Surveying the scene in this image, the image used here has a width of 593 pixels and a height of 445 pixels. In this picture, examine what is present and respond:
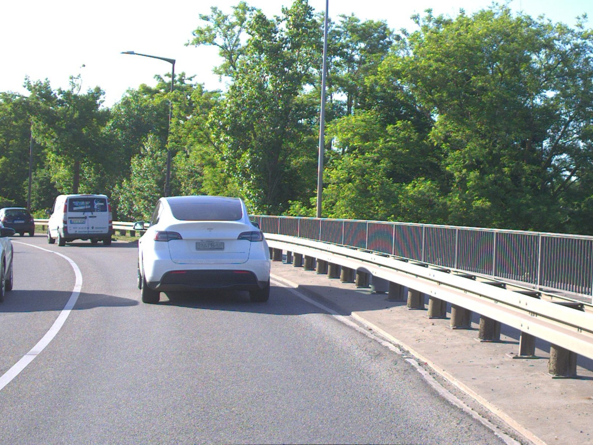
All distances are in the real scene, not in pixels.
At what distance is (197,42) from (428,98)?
15.0m

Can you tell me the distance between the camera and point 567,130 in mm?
39047

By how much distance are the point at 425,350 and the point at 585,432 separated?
15.4 ft

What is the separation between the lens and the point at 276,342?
14009 mm

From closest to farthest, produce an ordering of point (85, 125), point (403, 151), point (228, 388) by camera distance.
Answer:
1. point (228, 388)
2. point (403, 151)
3. point (85, 125)

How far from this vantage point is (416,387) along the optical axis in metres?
10.4

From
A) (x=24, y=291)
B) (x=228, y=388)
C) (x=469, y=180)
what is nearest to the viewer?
(x=228, y=388)

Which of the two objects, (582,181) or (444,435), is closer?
(444,435)

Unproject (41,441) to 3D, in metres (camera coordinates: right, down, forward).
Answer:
(-1.66, 1.41, 8.27)

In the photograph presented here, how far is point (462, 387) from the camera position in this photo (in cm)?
1058

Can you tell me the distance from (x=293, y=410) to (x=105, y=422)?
1433 mm

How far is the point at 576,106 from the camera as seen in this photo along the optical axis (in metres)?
39.6

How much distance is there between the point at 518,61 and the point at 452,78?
2.15 meters

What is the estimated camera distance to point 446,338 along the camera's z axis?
45.0 feet

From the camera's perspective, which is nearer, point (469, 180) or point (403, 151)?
point (469, 180)

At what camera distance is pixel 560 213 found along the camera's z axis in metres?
37.4

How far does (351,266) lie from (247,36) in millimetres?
27822

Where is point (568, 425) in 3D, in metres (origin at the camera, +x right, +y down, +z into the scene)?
(1.81, 1.34, 8.42)

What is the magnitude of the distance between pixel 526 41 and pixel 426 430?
33.6 m

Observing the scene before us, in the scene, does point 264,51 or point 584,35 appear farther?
point 264,51

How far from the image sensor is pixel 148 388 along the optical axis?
10497 mm

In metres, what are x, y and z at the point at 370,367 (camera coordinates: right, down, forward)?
(0.70, 1.37, 12.04)

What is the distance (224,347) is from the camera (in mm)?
13471
